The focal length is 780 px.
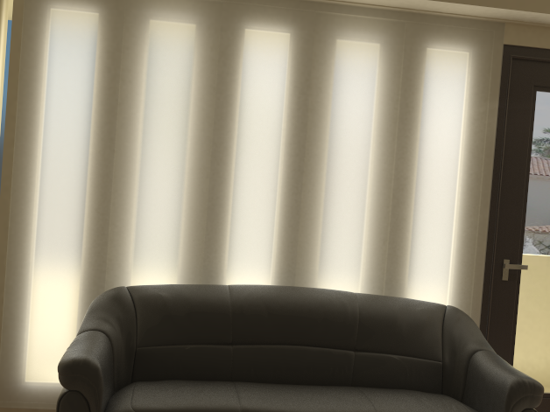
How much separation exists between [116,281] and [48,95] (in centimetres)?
112

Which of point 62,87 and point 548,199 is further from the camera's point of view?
point 548,199

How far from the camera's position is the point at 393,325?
14.1 feet

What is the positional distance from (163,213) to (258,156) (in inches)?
25.6

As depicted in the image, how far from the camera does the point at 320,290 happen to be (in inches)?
173

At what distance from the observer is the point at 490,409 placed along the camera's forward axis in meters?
3.87

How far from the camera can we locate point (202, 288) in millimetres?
4278

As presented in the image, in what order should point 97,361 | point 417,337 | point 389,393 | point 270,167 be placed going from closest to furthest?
point 97,361, point 389,393, point 417,337, point 270,167

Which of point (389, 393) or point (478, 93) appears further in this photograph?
point (478, 93)

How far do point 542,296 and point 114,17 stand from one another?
3.12 m

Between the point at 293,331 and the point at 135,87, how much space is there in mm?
1655

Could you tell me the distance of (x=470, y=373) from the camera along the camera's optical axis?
4.18m

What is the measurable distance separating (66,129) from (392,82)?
6.33 ft

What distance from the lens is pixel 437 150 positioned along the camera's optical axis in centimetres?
470

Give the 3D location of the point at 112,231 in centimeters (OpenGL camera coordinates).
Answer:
(-93, -15, -448)

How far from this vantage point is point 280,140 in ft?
15.0

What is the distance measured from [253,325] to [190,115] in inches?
50.3

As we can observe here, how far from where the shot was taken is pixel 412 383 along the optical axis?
4262 mm

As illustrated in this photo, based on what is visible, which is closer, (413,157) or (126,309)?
(126,309)

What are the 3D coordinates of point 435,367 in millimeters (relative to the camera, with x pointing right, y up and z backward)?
(889, -897, -4283)

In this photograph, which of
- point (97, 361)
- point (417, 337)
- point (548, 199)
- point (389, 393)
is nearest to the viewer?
point (97, 361)

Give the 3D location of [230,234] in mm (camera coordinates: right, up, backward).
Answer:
(-259, -170, -4559)

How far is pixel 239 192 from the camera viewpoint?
15.0 feet
